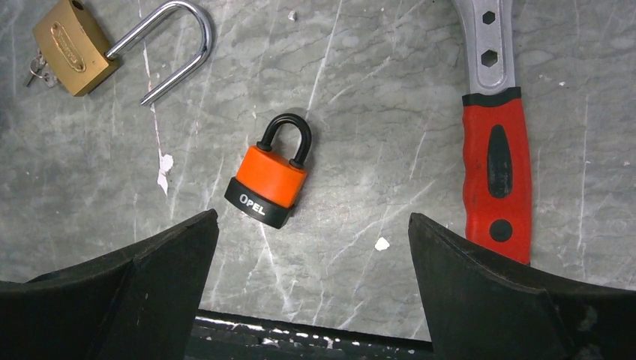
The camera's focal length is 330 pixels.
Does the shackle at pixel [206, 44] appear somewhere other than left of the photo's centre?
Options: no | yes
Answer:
no
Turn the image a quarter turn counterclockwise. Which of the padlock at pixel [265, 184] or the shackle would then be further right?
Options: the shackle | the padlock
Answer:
the padlock
